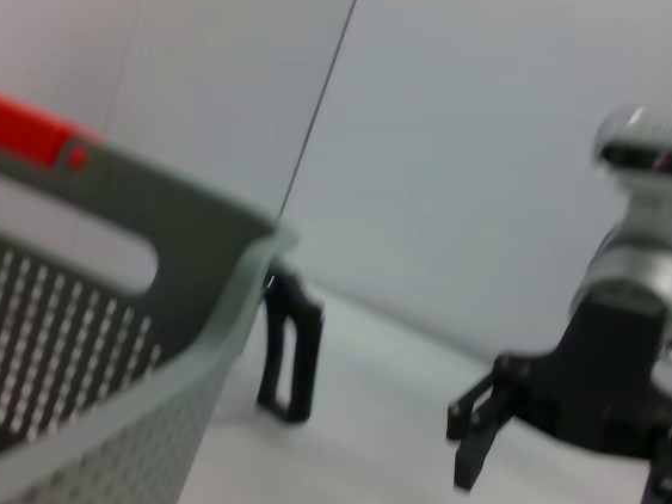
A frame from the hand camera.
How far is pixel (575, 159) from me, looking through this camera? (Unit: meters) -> 0.837 m.
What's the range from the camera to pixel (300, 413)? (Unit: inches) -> 20.0 in.
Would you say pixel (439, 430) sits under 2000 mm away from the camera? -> Yes.
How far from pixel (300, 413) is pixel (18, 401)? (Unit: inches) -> 7.8 in.
